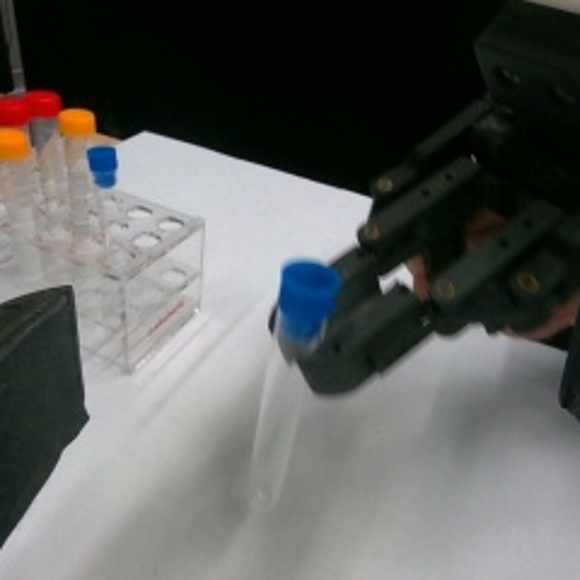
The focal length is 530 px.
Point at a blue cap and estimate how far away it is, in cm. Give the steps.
Location: (310, 281)
Edge pixels: (303, 338), (313, 261)
Size in the image = √((313 - 303)² + (338 - 261)²) = 78 px
Actual size ≈ 2.2 cm
Depth = focal length · actual size / size in the image = 530 · 2.2 / 78 = 14.9 cm
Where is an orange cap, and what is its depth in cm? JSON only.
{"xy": [8, 143], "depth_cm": 27.9}
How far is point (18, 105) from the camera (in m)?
0.305
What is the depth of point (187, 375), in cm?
32.2
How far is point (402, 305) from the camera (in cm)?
15.3
